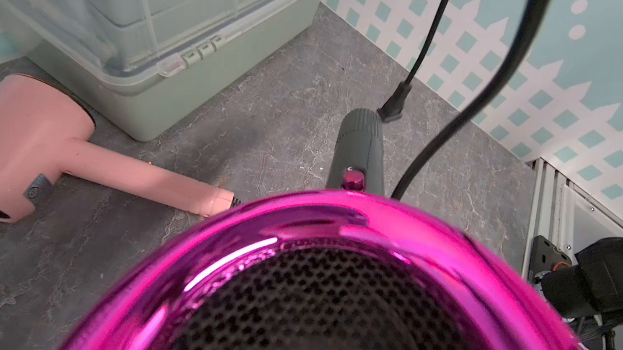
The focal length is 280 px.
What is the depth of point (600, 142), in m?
0.547
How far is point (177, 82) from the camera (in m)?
0.302
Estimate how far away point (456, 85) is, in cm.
62.9
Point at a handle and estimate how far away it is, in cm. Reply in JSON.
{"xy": [93, 163], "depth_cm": 27.3}
